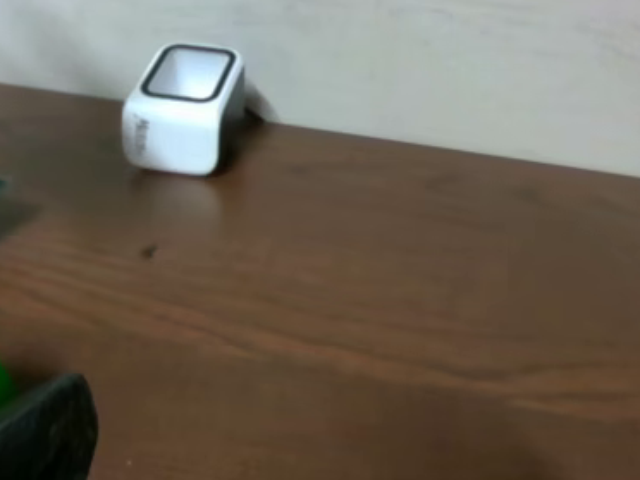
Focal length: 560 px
The spot at 393,257 and the spot at 74,405 differ in depth, and the closer of them is the spot at 74,405.
Between the spot at 472,133 and the spot at 190,250, the one that comes first in depth is the spot at 190,250.
The spot at 369,40 appears at a camera distance of 56.4 cm.
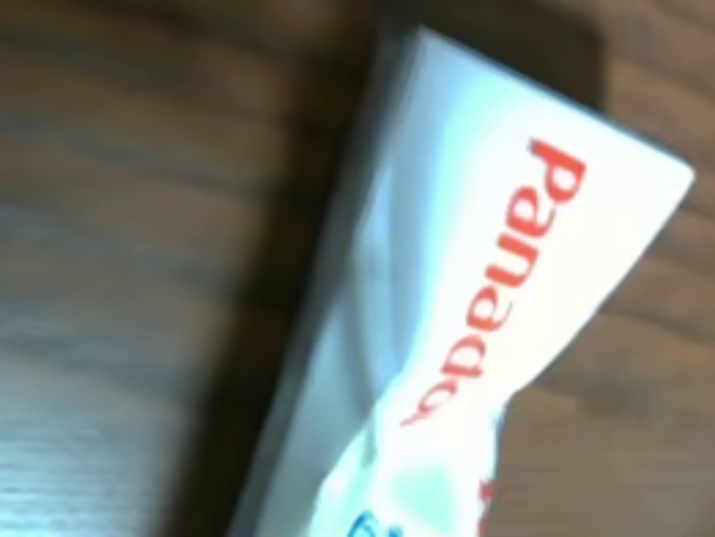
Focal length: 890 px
The spot at 261,305 and the spot at 565,143 differ in depth, and the closer of them is the spot at 565,143.
Between the spot at 1,524 and the spot at 623,510, the one that comes first in depth is the spot at 1,524.
The spot at 141,447 appears at a camera distance of 14.8 cm.
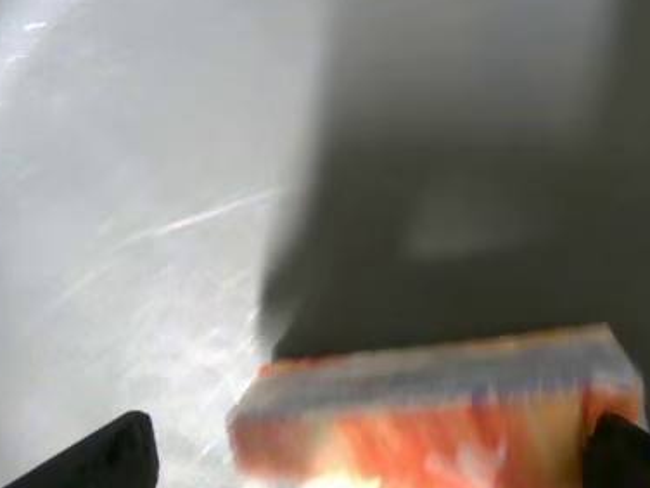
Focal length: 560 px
The spot at 535,206 and the spot at 40,450 differ in depth, and the closer of them is the spot at 535,206.
Between the spot at 57,315 and the spot at 351,480, the one that comes first in depth is the spot at 351,480.
The spot at 192,253 appears at a camera distance of 11.7 cm.
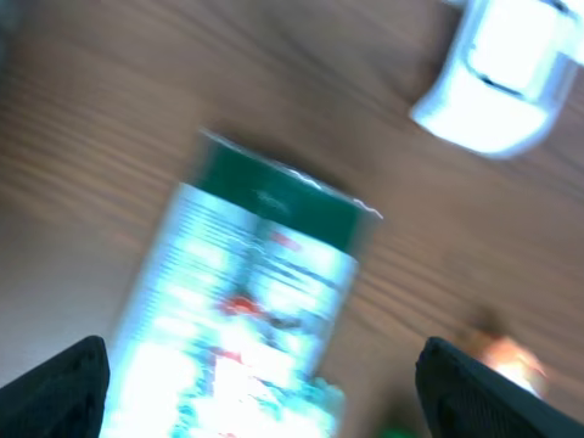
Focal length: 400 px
The spot at 50,326 and the spot at 503,369 differ in depth, and the closer of them is the spot at 50,326.
Between the spot at 520,155 and the spot at 365,232, the one that comes first in depth is the spot at 365,232.
The spot at 509,288 appears at a camera distance of 39.7 cm.
